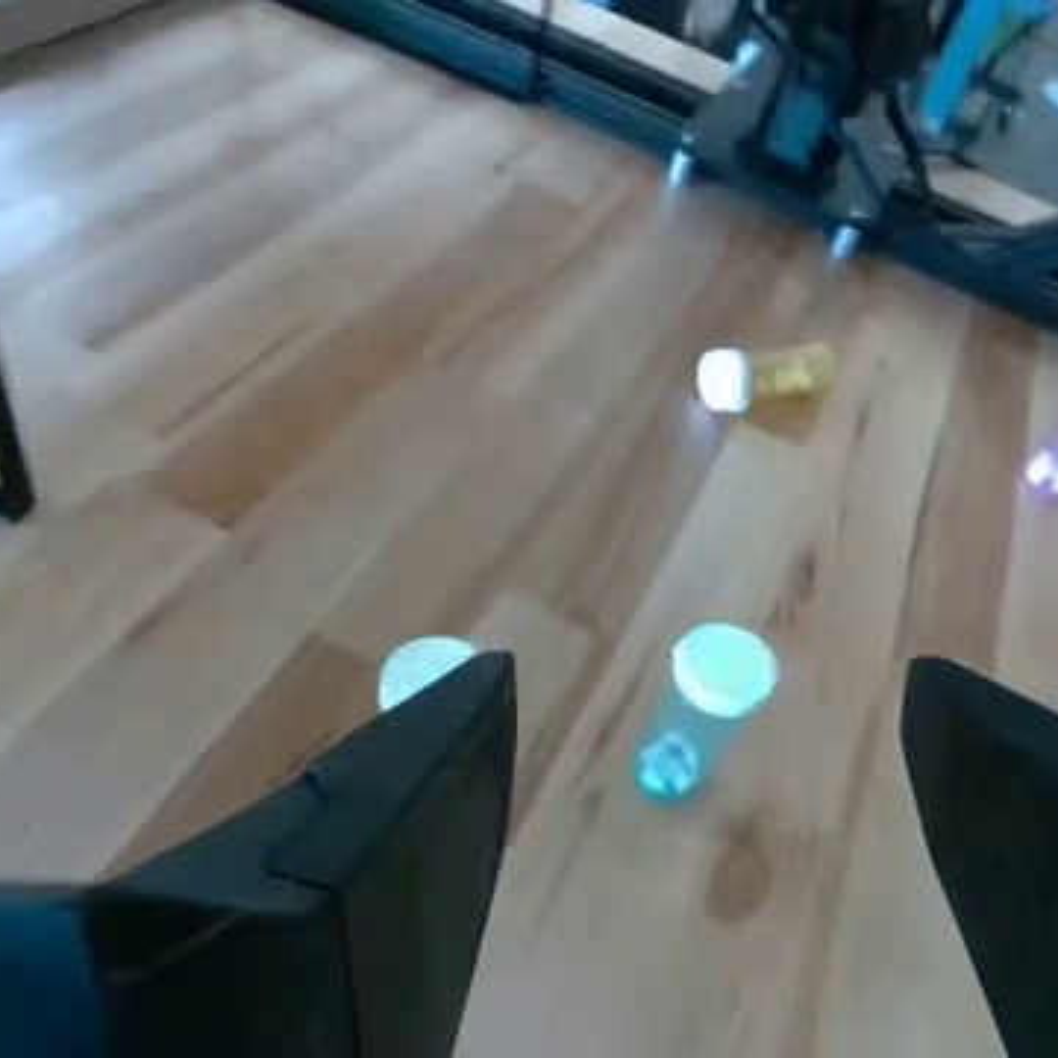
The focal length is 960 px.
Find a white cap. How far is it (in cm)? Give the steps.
Location: (724, 659)
Opposite edges: (689, 634), (759, 705)
Size in pixels = sqrt((759 - 689)^2 + (705 - 634)^2) = 100 px
Physical size ≈ 2.6 cm
Distance = focal length * physical size / size in pixels = 960 * 2.6 / 100 = 25.0 cm
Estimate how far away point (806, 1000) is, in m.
0.27
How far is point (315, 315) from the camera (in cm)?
40.2
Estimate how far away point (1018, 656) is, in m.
0.37
